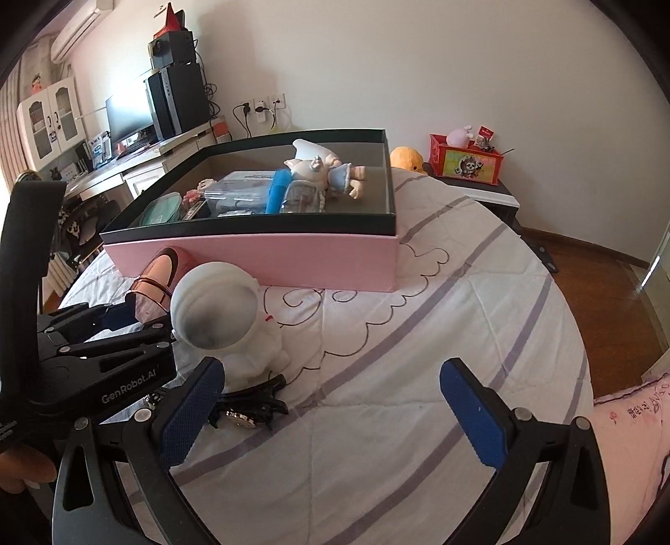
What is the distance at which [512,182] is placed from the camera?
113.7cm

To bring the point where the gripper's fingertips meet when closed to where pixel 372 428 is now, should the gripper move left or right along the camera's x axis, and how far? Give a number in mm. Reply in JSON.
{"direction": "right", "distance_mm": 20}

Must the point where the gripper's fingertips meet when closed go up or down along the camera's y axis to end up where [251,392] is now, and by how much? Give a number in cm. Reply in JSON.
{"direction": "down", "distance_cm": 1.8}

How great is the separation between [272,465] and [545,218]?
1.90 metres

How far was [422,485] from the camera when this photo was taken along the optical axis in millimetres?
88

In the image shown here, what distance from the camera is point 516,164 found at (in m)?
1.05

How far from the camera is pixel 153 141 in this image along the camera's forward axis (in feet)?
3.22

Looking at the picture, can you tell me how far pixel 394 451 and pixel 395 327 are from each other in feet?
0.24

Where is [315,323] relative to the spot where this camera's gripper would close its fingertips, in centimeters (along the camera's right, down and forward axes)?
(-1.0, -1.4, 3.3)

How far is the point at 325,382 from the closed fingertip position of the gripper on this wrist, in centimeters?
1.6

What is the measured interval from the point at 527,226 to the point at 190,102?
6.861 feet

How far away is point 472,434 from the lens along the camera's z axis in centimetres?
7.1

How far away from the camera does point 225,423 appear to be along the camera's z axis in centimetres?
11.8

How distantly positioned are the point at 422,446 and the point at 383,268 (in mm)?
107

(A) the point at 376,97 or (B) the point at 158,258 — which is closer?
(B) the point at 158,258

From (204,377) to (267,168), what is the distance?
0.34m

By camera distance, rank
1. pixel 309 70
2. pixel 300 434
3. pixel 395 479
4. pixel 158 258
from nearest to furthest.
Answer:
pixel 395 479 < pixel 300 434 < pixel 158 258 < pixel 309 70

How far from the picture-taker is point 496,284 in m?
0.17

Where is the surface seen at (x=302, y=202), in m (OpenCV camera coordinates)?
(-0.023, -0.069, 0.202)

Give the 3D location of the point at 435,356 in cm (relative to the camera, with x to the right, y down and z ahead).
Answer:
(6.0, 4.0, 13.6)

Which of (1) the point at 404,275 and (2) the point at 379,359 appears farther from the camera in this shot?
(1) the point at 404,275

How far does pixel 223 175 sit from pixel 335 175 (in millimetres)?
226

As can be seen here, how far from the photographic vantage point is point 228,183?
253 millimetres

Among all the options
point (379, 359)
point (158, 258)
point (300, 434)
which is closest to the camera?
point (300, 434)

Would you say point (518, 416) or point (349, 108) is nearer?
point (518, 416)

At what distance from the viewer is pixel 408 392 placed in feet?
0.41

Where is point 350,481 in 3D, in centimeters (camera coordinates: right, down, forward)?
(0.9, 9.0, 9.5)
